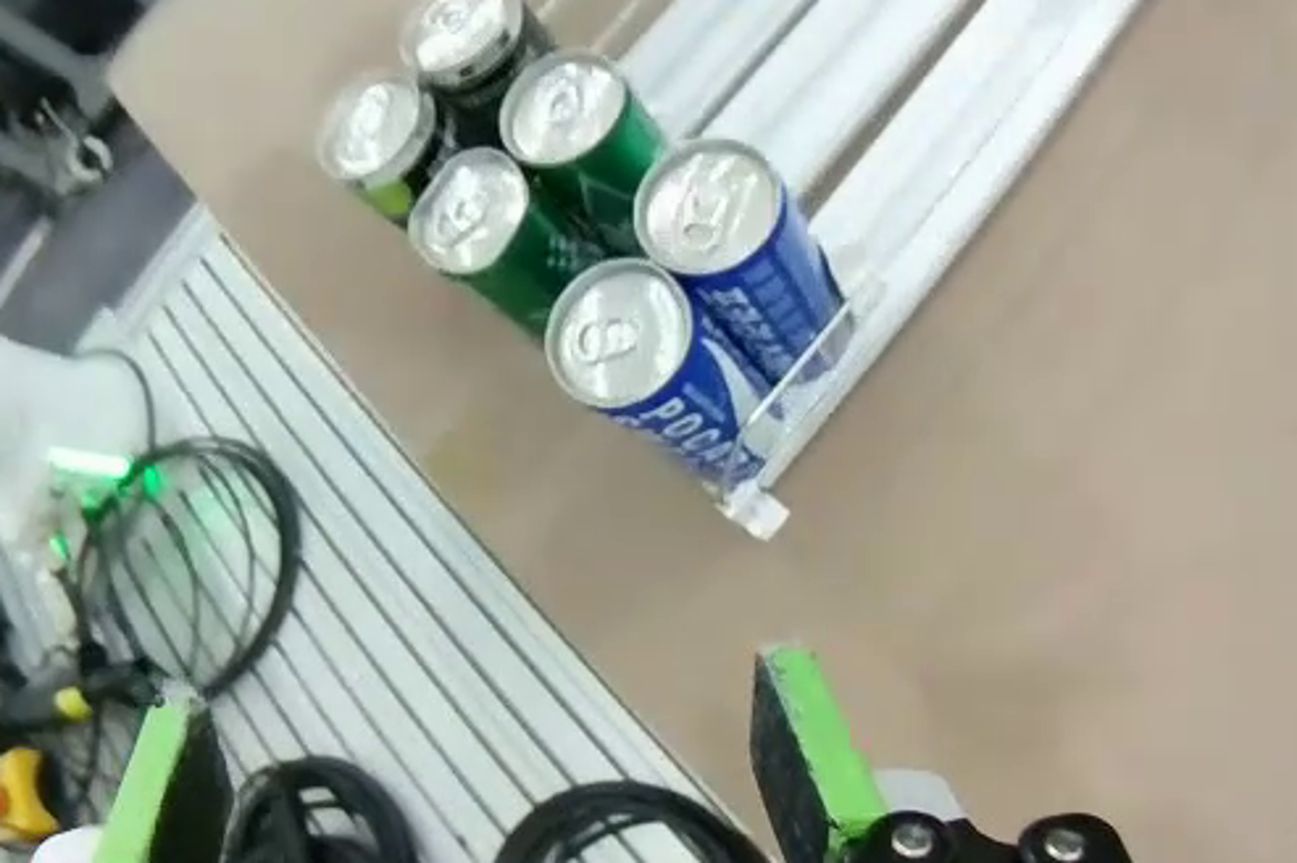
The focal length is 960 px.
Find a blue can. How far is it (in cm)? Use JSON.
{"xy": [635, 348], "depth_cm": 31.4}
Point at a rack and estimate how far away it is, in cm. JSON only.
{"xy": [914, 6], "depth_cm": 44.1}
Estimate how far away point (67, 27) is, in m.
2.21
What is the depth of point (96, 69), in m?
2.18
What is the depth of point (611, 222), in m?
0.38
